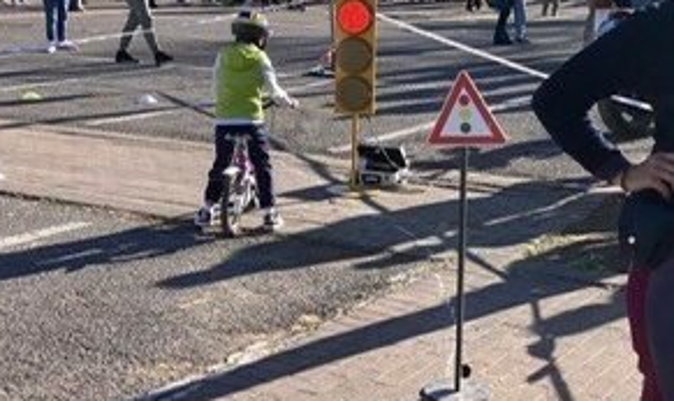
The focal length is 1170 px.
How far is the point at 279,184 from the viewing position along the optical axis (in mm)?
9264

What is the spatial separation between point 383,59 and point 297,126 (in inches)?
227

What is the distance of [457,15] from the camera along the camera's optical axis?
25.8 meters

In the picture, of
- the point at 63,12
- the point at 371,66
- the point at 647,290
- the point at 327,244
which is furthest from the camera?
the point at 63,12

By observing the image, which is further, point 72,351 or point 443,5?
point 443,5

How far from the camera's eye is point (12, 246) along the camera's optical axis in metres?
7.50

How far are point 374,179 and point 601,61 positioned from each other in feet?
19.4

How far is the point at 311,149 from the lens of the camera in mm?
10649

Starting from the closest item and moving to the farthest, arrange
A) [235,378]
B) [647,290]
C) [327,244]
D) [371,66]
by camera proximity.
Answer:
[647,290] → [235,378] → [327,244] → [371,66]

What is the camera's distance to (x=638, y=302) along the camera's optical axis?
3172mm

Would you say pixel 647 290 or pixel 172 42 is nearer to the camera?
pixel 647 290

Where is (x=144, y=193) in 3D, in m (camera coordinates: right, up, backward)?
(-1.42, 0.05, -8.85)

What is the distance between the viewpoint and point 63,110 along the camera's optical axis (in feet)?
41.6

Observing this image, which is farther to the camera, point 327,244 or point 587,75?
point 327,244

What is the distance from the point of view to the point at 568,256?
716 centimetres

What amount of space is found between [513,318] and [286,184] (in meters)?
3.52

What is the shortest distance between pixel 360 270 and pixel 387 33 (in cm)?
1444

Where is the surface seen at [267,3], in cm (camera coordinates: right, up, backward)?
(-169, 483, -2876)

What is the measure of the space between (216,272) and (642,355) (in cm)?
402

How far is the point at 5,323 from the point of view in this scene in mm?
6087

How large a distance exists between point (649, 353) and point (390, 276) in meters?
3.70

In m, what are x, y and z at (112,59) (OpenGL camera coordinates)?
(-3.22, 2.04, -17.07)

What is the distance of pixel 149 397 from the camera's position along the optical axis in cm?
514
